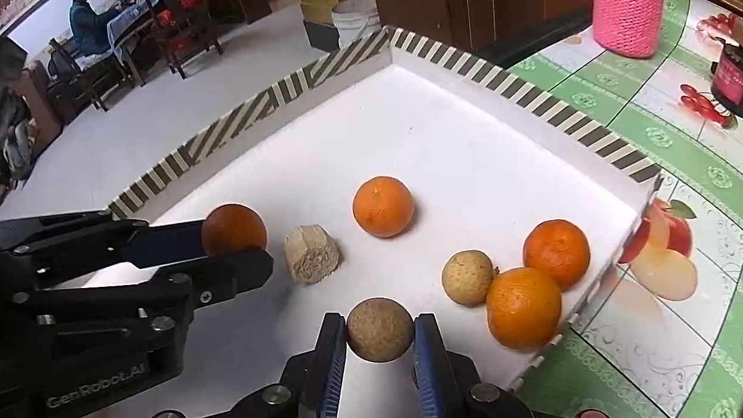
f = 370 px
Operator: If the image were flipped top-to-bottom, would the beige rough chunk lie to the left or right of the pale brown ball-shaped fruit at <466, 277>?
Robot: left
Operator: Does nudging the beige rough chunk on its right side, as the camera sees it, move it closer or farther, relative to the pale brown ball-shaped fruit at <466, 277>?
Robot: farther
